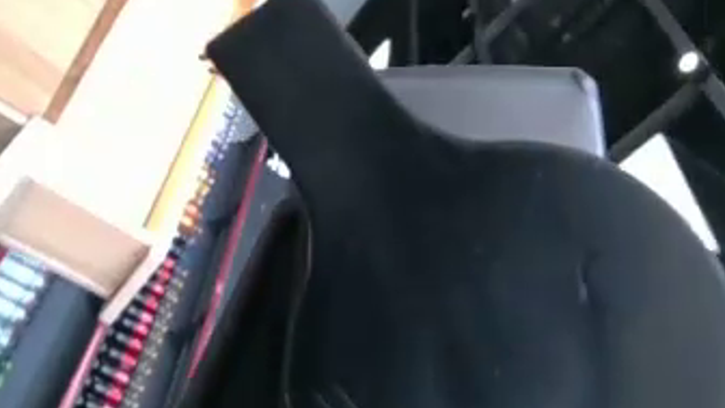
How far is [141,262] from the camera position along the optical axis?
87.4 cm

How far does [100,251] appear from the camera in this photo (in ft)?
2.94

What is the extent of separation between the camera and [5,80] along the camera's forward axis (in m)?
0.76

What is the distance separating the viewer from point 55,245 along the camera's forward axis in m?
0.89
